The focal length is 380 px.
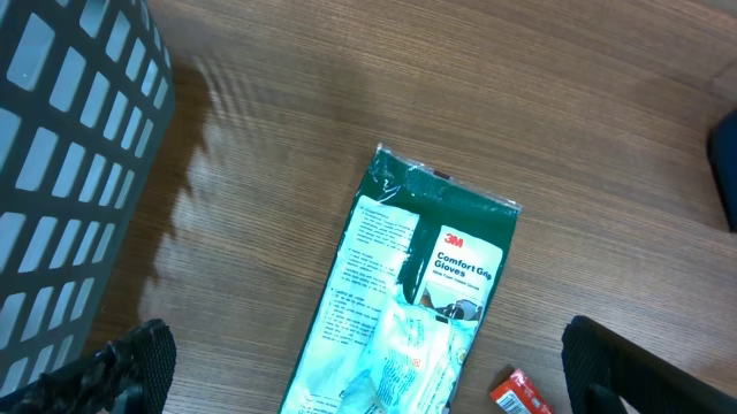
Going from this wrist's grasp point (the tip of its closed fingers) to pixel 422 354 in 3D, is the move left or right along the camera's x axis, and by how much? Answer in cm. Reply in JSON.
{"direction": "right", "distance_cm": 3.7}

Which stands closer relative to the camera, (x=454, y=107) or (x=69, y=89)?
(x=69, y=89)

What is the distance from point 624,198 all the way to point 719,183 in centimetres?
10.6

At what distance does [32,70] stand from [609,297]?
1.365 feet

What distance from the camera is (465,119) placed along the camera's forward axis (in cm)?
33.6

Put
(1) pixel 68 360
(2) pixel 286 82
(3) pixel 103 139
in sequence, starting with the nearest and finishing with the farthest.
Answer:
(3) pixel 103 139
(1) pixel 68 360
(2) pixel 286 82

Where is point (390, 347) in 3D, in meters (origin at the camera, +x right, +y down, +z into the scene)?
(0.015, 0.100, 0.266)

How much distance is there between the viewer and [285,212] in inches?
12.00

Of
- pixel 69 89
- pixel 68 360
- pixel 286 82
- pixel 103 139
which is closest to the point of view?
pixel 69 89

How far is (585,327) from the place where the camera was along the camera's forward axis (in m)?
0.086

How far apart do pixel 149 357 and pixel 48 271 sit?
151 mm

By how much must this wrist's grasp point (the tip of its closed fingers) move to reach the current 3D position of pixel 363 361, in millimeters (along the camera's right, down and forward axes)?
(-4, 83, 186)

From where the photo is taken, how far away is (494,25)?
1.155 ft

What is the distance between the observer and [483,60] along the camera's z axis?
0.346 m

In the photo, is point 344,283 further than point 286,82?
No

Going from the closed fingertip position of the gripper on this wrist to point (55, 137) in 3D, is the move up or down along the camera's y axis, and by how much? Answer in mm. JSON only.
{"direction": "up", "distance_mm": 65}

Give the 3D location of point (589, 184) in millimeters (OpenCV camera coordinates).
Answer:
(203, -22, 344)

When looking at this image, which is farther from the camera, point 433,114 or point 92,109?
point 433,114

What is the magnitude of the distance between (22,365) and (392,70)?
0.315 metres

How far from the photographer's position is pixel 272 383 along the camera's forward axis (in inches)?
11.33

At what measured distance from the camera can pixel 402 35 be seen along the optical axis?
33.8cm

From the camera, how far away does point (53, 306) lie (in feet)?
0.654

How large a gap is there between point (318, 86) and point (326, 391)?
245mm

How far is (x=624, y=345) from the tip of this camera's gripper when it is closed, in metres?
0.057

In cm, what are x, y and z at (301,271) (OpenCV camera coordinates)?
(-5.5, 5.2, 30.1)

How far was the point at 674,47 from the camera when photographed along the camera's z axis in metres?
0.377

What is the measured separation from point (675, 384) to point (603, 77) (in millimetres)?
382
